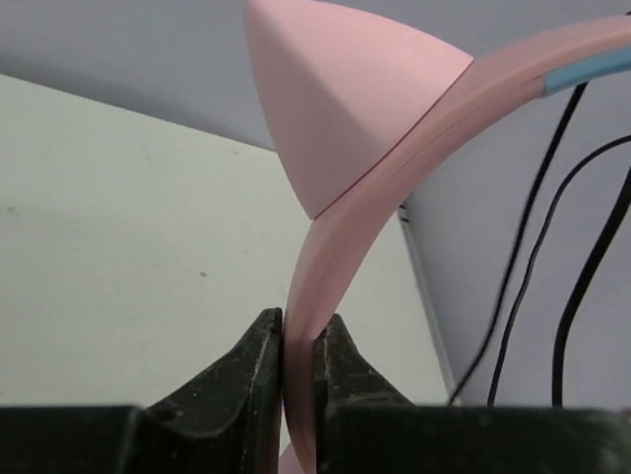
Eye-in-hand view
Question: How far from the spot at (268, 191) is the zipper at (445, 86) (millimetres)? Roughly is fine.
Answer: not in frame

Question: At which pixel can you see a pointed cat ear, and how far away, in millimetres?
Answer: (338, 95), 102 millimeters

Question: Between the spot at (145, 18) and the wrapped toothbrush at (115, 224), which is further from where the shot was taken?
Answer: not in frame

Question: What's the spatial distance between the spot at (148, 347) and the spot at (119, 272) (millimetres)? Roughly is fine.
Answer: 88

